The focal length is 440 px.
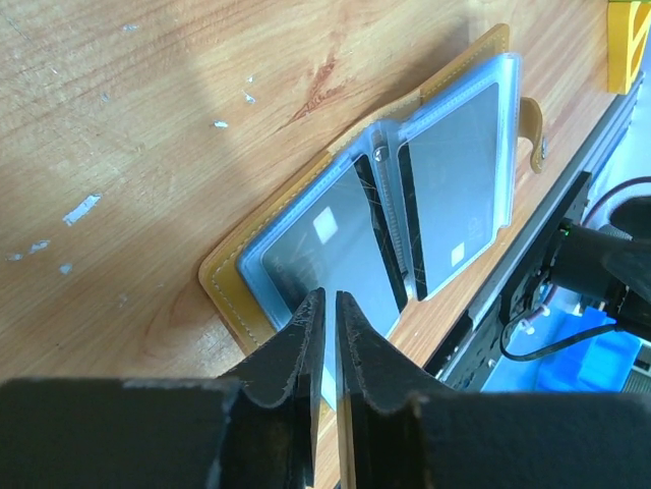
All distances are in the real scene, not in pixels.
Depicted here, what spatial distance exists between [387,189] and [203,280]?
0.251 ft

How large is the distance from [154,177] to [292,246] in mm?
47

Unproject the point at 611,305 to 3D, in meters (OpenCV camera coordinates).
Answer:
(0.256, 0.054, 0.386)

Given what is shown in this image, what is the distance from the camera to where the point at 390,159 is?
15.6cm

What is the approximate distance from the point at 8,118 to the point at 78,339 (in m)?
0.05

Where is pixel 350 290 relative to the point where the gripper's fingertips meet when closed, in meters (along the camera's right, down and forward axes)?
(0.008, -0.002, 0.016)

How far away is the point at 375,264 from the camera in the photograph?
0.17 m

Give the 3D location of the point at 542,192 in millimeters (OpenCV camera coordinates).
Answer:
(182, -44, 366)

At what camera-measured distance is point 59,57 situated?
0.08 m

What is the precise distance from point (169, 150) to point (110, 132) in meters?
0.01

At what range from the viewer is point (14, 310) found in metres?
0.09

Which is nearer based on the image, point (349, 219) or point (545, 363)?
point (349, 219)

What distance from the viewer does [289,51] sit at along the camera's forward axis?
120 millimetres

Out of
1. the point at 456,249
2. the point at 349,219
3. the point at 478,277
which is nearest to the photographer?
the point at 349,219

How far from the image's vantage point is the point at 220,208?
0.393 ft

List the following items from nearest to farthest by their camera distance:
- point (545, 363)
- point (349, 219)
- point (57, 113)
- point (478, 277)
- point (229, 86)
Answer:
point (57, 113), point (229, 86), point (349, 219), point (478, 277), point (545, 363)

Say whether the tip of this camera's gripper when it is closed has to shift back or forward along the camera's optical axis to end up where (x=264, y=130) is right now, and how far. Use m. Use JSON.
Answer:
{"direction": "back", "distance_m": 0.027}

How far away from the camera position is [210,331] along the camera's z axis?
0.432 feet

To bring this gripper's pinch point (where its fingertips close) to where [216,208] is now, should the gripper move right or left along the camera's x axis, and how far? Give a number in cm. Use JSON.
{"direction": "left", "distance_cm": 3.0}

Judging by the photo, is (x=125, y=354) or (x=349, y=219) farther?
(x=349, y=219)

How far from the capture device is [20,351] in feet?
0.30

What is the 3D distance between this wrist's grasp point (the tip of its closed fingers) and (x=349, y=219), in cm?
2.9

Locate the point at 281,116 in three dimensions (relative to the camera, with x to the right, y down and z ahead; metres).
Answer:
(-0.013, -0.036, 0.125)

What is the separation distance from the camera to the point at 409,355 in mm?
259

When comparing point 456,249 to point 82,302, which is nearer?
point 82,302

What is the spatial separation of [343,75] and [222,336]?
90 mm

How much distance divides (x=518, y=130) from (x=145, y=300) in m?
0.17
